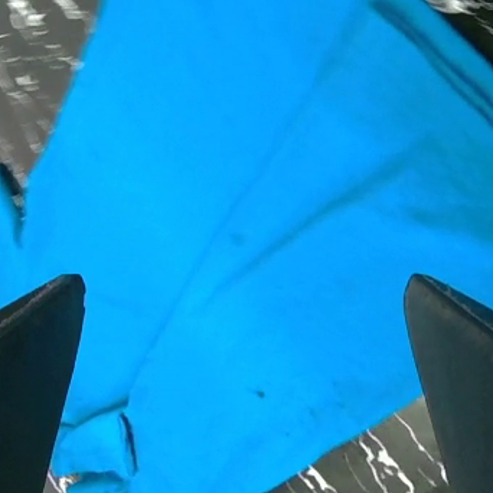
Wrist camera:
[request] Is the arm lined up on the blue cloth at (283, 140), give or take 5 centimeters?
A: No
B: Yes
[reply] A
[request] How much farther forward along the tool axis is the blue cloth than the fingertips?
A: 3.6 centimeters
B: 14.6 centimeters
C: 7.3 centimeters
D: 1.8 centimeters
[reply] B
